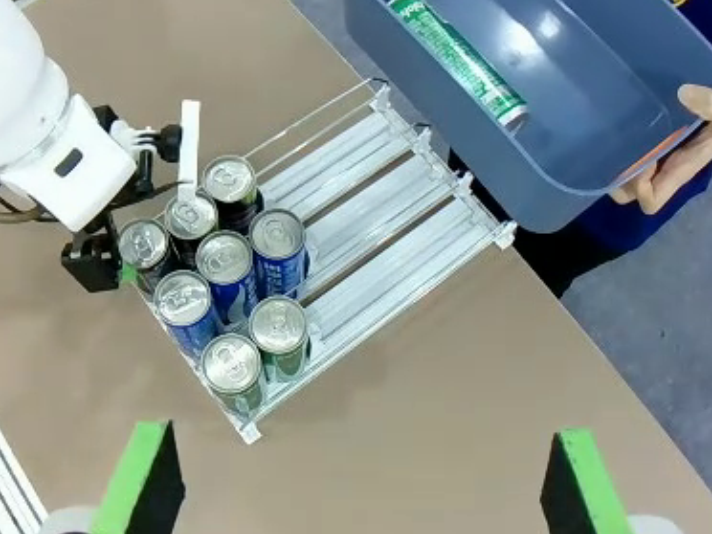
The real-world distance between the dispenser at pixel (400, 186) and the spot at (358, 165) is approximately 6 cm.
Subtracting the depth of the spot at (358, 165) from that of the spot at (661, 249) gives 103 cm.
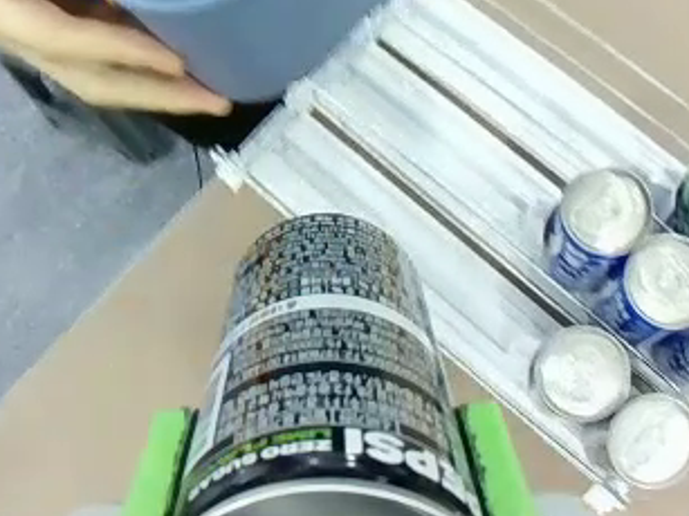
The real-world distance between the spot at (160, 389) and the black can at pixel (324, 346) is approximately 49 cm.
Subtracting the depth of the black can at pixel (324, 346) from that of the spot at (526, 106) gives 46 cm.
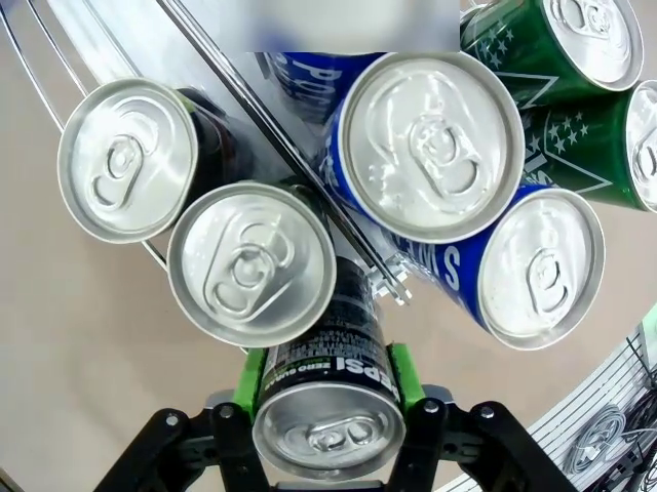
The real-world distance between the spot at (531, 298) and the nearly upright black can at pixel (326, 436) is approximately 7 cm.
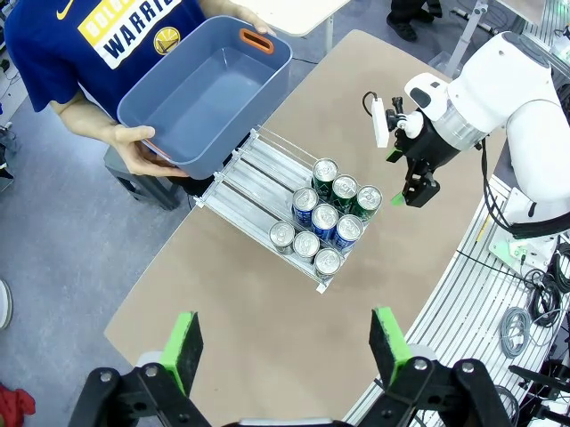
The real-world distance between the dispenser at pixel (259, 173) and the spot at (503, 201) is approximately 78 cm.
